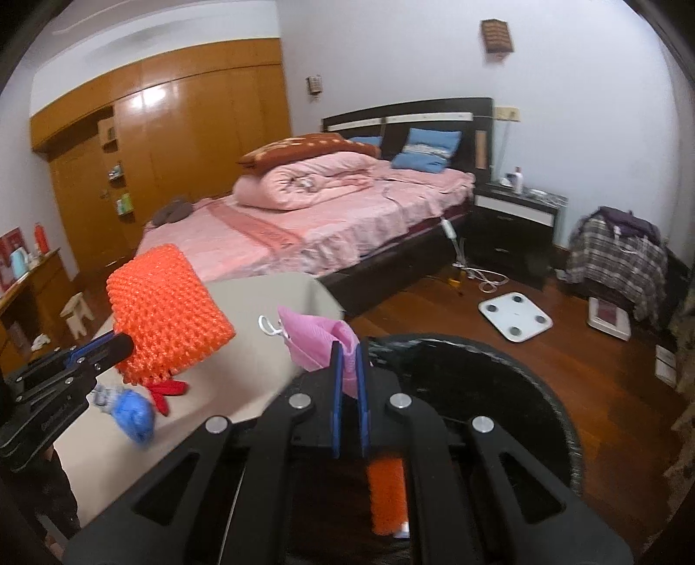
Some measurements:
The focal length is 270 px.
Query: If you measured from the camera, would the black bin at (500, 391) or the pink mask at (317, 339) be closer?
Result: the pink mask
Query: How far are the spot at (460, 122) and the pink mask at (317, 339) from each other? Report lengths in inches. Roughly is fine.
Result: Just about 72 in.
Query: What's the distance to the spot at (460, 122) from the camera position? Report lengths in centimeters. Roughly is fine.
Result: 140 cm or so.
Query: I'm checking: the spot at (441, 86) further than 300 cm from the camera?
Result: No.
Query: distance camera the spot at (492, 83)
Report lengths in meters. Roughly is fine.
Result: 1.12 m from the camera.
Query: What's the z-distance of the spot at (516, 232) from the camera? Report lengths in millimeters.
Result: Roughly 1161 mm from the viewpoint.
